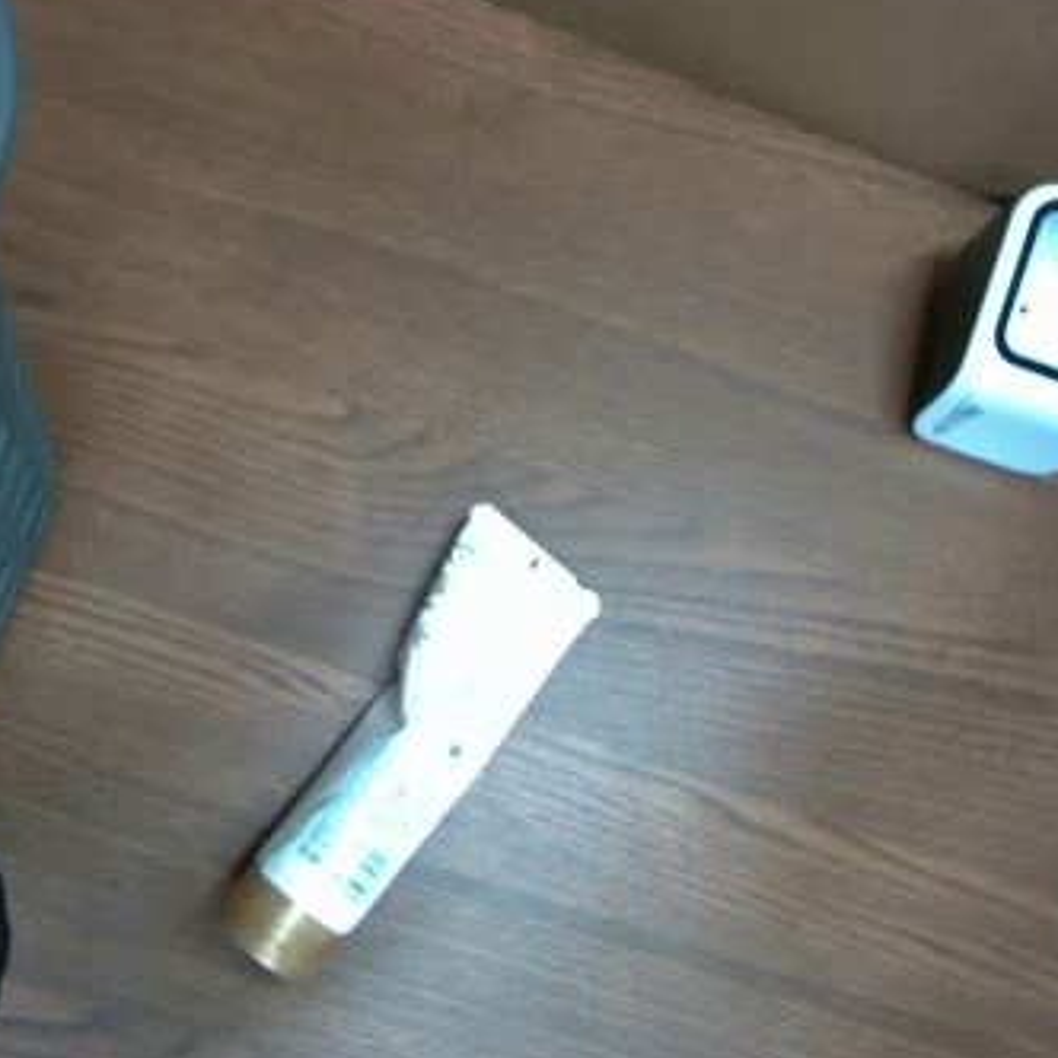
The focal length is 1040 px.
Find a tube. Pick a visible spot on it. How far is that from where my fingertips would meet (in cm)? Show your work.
Where the fingertips would meet: at (521, 900), depth ~ 9.5 cm
Tube: at (508, 610), depth ~ 46.4 cm
Forward = object depth - fingertip depth = 46.4 - 9.5 = 36.9 cm
Right of the fingertips ~ -1.0 cm
Down from the fingertips ~ 0.1 cm
Distance = sqrt(forward**2 + right**2 + down**2) = sqrt(36.9**2 + (-1.0)**2 + 0.1**2) = 36.9 cm
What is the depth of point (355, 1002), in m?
0.440
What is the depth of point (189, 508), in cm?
47.6
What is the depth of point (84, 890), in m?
0.431
